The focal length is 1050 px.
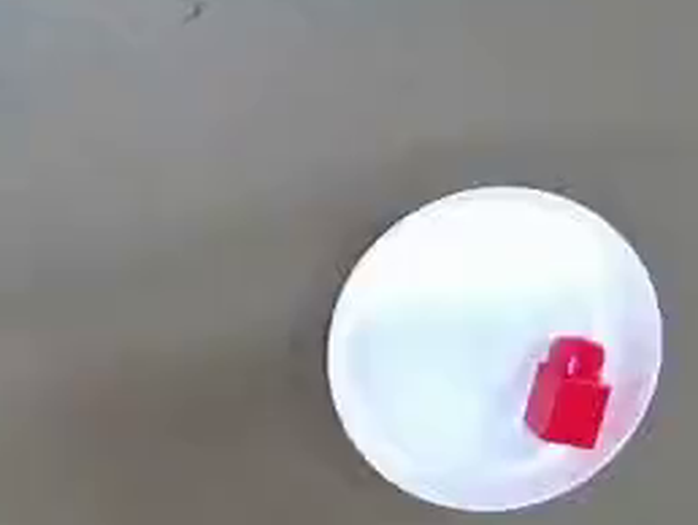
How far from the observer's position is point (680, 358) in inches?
25.03

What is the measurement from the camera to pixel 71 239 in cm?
56.1

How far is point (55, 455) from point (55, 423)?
0.020 metres

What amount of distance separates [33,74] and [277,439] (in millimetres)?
246

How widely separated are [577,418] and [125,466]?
25.2 centimetres

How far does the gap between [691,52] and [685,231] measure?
0.098 meters

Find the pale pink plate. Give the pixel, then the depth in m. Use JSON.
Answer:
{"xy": [431, 353], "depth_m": 0.601}

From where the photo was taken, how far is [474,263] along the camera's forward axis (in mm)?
595

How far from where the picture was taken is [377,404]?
598mm

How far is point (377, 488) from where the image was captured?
619 millimetres

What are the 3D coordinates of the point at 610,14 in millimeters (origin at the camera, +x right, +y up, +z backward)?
(137, 133, -591)

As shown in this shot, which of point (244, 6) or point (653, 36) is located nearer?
point (244, 6)

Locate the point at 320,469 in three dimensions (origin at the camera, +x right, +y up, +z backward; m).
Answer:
(-0.018, -0.119, -0.611)

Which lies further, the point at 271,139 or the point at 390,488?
the point at 390,488

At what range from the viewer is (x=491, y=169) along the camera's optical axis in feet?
1.953

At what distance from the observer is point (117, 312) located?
0.573 meters

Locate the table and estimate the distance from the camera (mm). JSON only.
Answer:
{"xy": [109, 82], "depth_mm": 550}

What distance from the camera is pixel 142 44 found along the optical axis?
549mm
